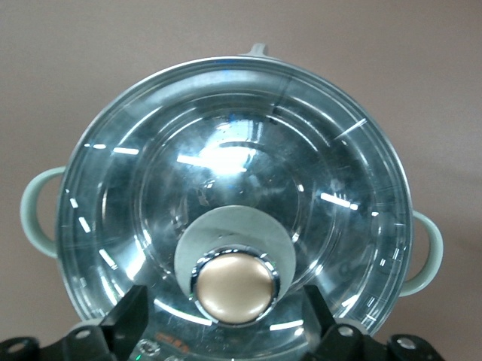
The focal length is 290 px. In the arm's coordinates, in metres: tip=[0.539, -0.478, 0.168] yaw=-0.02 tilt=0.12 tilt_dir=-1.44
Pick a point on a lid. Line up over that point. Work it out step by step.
Lid: pixel (250, 131)
Going straight down, the gripper lands at: (225, 293)
Offset right in the picture ≈ 0.019 m
Offset up in the picture ≈ 0.087 m
Picture right, in the arm's axes = (cos(yaw), sin(yaw)) = (cos(-0.02), sin(-0.02)) = (1.000, -0.020)
Picture up, in the arm's axes = (-sin(yaw), cos(yaw)) = (0.020, 1.000)
Move = offset right · picture right + offset up · picture up = 0.019 · (1.000, -0.020) + 0.087 · (0.020, 1.000) = (0.021, 0.087) m
New position = tip + move = (0.539, -0.478) + (0.021, 0.087) = (0.560, -0.391) m
Distance to move = √(0.021² + 0.087²) = 0.089 m
Already lined up (within 0.02 m)? 0.089 ≥ 0.02, so no
